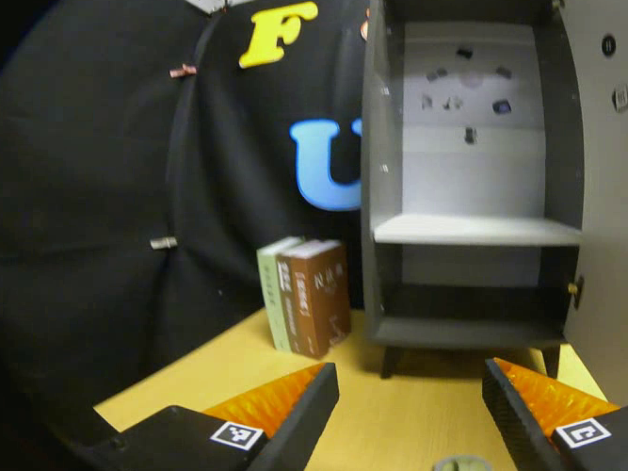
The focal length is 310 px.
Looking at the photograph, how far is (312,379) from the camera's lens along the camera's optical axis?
133 mm

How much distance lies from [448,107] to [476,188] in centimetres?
24.3

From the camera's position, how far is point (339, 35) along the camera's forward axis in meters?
0.818

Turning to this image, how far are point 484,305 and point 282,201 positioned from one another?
669mm

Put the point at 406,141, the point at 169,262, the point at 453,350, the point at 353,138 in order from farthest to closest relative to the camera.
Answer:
the point at 169,262, the point at 353,138, the point at 406,141, the point at 453,350

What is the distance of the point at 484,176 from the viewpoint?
611 mm

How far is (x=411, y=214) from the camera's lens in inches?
27.30

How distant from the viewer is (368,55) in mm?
411

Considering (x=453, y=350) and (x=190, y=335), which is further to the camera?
(x=190, y=335)

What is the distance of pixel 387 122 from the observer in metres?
0.523

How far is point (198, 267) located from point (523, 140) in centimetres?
112.1

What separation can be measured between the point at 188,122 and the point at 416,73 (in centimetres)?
83.8

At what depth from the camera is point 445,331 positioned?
448mm

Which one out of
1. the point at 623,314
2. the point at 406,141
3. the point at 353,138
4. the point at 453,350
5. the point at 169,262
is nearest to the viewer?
the point at 623,314

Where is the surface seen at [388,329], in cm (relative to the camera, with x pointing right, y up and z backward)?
(12.0, -18.6, -48.9)

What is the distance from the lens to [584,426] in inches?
1.79

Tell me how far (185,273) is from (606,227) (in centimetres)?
121.9

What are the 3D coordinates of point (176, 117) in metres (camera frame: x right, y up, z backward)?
(-0.587, 0.502, -1.037)

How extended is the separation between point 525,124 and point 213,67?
1.119m

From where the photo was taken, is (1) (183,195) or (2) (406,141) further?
(1) (183,195)

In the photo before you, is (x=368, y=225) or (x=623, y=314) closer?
(x=623, y=314)

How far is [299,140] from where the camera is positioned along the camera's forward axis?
901mm

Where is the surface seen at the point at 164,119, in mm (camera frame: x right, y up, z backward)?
(-628, 484, -1006)
